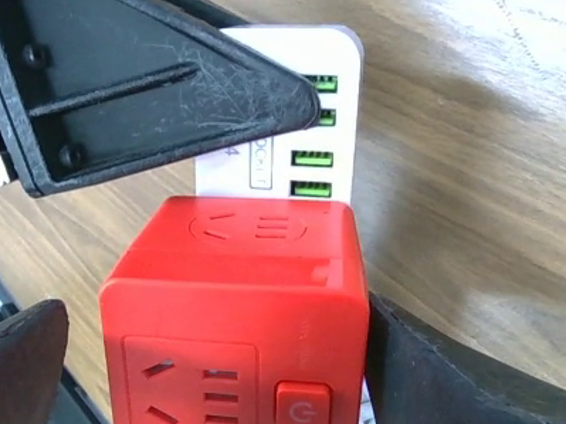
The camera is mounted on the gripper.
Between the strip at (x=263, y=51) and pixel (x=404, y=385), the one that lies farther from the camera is the strip at (x=263, y=51).
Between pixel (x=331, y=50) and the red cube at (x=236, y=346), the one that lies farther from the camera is pixel (x=331, y=50).
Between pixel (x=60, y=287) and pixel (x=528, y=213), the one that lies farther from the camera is pixel (x=60, y=287).
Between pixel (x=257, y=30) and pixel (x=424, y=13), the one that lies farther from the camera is pixel (x=424, y=13).
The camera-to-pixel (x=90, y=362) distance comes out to 0.40 metres.
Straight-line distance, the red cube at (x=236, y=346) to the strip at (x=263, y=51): 0.09 metres.
